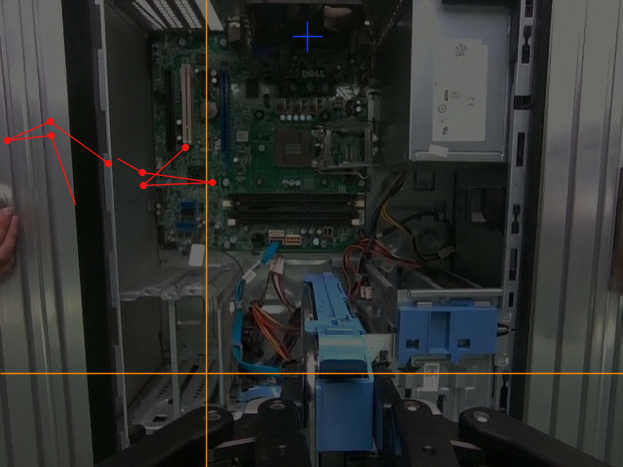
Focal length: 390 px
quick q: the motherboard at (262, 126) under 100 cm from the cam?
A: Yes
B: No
A
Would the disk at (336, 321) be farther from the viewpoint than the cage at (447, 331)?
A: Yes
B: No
B
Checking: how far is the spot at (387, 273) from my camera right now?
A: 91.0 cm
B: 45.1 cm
B
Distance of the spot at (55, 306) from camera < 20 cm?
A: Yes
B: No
B
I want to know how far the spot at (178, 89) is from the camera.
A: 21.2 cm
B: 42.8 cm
B
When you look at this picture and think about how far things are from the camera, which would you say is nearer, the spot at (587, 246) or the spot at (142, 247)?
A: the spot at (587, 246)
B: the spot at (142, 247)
B
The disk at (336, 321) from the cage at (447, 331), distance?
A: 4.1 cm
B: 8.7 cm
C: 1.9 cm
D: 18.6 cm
D
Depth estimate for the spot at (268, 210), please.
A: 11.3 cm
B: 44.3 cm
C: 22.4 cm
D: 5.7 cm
B
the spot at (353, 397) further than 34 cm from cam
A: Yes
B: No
B
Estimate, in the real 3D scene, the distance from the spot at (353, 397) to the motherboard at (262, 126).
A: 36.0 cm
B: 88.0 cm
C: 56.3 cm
A
